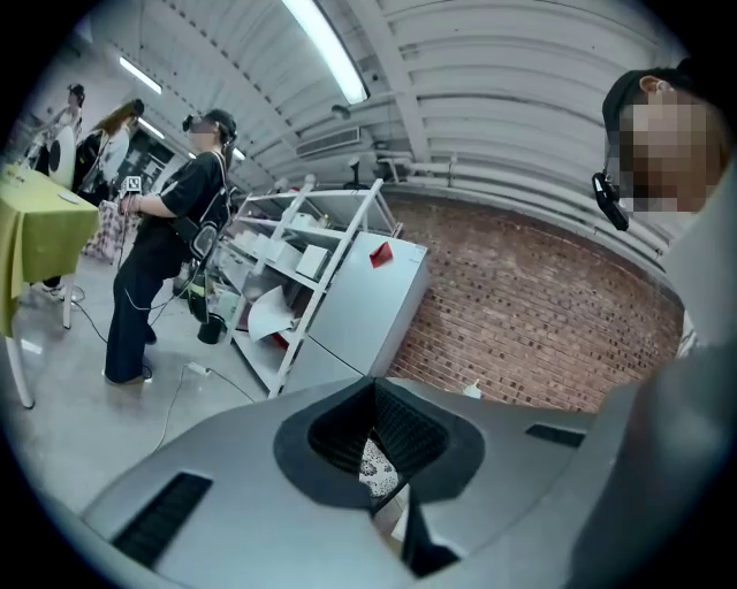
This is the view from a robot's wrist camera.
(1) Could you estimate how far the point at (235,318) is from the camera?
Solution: Maybe 1.57 metres.
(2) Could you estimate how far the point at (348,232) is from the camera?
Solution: Maybe 1.21 metres.
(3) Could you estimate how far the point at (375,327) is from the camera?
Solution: Maybe 0.99 metres.
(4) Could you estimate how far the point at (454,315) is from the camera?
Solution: Maybe 1.40 metres.
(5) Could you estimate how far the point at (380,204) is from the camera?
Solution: Maybe 1.44 metres.
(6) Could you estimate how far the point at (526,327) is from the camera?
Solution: Maybe 1.13 metres.
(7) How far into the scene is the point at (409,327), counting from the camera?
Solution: The point at (409,327) sits about 1.52 metres away.
